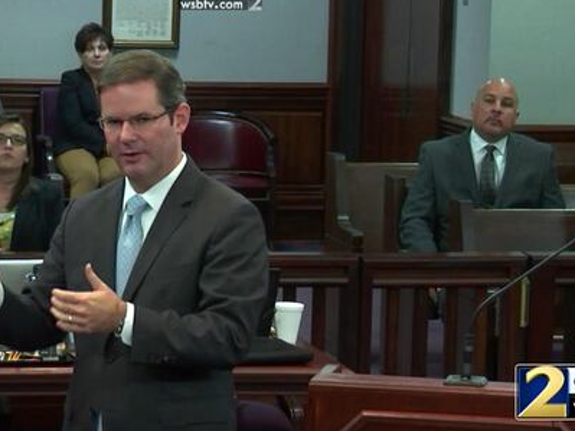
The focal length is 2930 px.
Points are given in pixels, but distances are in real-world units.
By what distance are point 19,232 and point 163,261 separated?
5.62 metres

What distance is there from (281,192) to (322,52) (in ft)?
3.35

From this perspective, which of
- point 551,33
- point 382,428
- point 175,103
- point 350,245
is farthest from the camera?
point 551,33

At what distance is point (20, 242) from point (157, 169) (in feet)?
18.3

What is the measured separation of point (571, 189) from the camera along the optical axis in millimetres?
13382

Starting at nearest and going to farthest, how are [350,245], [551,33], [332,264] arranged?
1. [332,264]
2. [350,245]
3. [551,33]

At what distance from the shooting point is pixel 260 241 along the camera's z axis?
5.53 metres

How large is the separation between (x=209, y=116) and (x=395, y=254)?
9.46m

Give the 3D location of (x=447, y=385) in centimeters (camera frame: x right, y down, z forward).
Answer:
(25, 26, 456)

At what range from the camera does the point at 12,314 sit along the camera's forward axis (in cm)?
554

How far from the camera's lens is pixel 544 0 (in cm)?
1726

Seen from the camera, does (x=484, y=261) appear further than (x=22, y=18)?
No

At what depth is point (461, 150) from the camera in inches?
514

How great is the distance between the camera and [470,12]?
17784 millimetres

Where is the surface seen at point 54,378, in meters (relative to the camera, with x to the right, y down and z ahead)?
(-0.61, 0.42, 7.64)

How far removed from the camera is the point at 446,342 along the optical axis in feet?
33.7

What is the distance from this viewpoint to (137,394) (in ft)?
17.9

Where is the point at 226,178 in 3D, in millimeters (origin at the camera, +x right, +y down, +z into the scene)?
(-387, -240, 18751)

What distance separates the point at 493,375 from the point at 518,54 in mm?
6995

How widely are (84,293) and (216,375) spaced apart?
54 centimetres

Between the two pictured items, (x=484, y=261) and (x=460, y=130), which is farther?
(x=460, y=130)

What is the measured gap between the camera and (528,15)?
17.2 metres
